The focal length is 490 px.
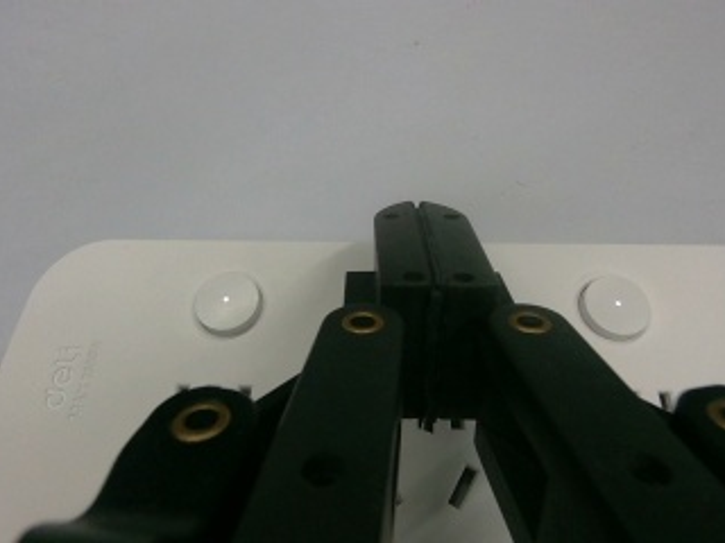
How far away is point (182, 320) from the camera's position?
109mm

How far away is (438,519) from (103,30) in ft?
0.742

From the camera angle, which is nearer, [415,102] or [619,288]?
[619,288]

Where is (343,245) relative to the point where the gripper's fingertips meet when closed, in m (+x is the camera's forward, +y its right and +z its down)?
(0.000, -0.019, -0.008)

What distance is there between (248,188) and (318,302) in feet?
0.239

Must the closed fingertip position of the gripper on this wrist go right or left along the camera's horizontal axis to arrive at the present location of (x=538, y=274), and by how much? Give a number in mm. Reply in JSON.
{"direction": "right", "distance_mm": 26}

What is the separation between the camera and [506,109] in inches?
7.16

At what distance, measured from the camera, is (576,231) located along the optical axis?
0.508 ft

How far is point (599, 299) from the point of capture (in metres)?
0.106

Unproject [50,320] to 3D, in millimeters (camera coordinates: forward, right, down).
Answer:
(110, -68, 11)

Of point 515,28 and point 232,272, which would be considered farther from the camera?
point 515,28

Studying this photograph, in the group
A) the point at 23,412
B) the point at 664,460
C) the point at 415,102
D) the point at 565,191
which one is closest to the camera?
the point at 664,460

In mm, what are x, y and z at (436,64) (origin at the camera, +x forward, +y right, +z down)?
(195, 30, -83)

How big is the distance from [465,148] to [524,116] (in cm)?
2.8

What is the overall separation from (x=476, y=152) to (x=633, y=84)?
2.87 inches

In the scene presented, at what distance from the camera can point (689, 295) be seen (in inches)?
4.25

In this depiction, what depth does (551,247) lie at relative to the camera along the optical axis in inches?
4.51

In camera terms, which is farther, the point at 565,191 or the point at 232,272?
the point at 565,191

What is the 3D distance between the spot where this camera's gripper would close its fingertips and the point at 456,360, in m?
0.032

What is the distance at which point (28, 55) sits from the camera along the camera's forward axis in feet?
0.666

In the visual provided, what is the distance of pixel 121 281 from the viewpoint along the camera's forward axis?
114 millimetres

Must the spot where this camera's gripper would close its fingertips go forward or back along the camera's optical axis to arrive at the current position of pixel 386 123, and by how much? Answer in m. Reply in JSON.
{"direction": "forward", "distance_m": 0.069}

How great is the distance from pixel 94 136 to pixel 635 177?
19.2 cm

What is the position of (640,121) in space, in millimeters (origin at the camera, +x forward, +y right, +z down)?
(177, 103, -56)

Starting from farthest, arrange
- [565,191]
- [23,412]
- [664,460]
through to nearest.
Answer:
[565,191] > [23,412] > [664,460]

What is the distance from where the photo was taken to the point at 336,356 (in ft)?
0.222

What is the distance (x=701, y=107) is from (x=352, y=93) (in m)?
0.132
